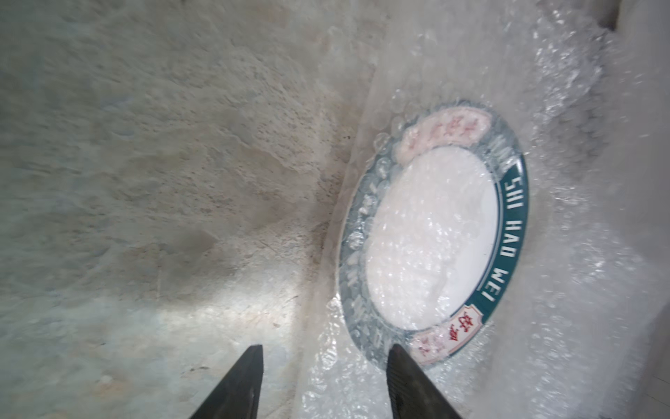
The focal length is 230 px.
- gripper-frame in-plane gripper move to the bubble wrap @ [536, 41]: right by 15.1 centimetres, up by 11.6 centimetres
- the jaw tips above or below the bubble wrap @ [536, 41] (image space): below
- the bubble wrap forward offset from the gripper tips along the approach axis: 14.3 centimetres
